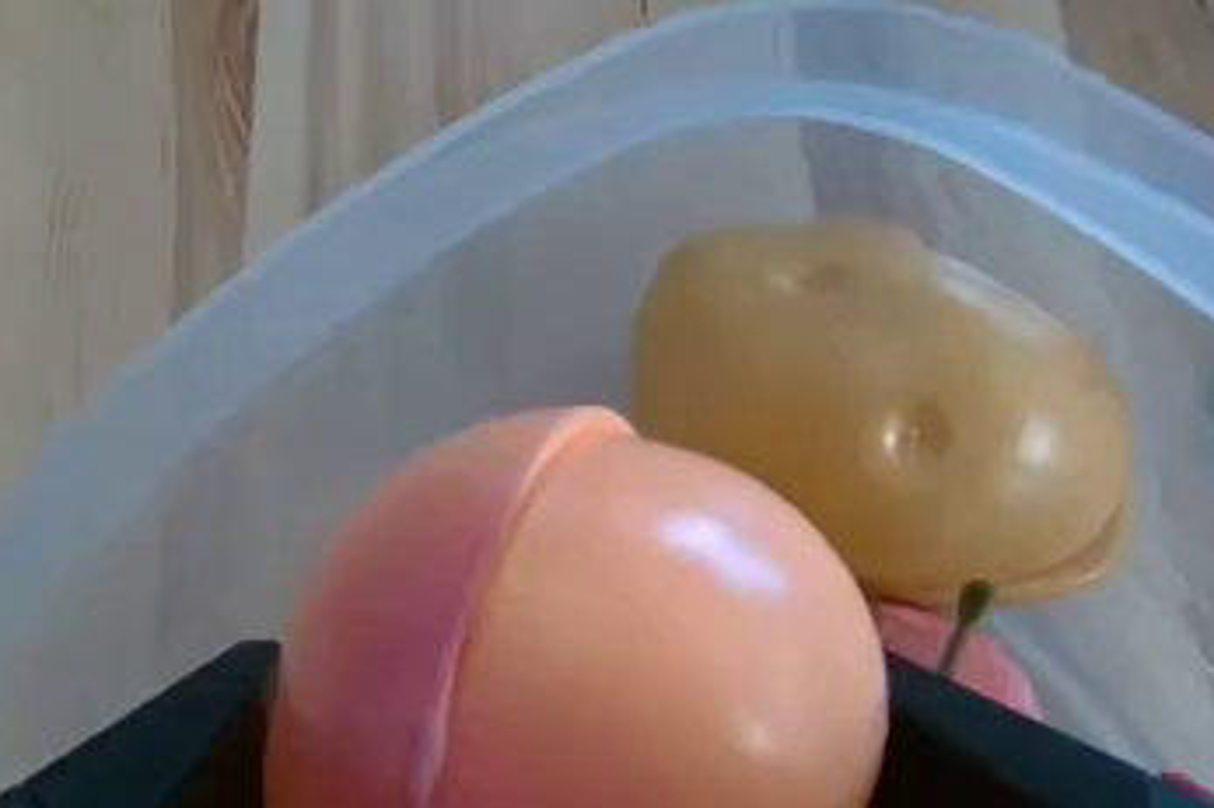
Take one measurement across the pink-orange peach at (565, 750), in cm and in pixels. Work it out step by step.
True size ≈ 4.5 cm
Edges: (275, 710), (871, 793)
Size in the image = √((871 - 275)² + (793 - 710)²) = 602 px
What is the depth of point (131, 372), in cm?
16.5
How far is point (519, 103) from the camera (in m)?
0.178
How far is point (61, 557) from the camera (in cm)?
15.6
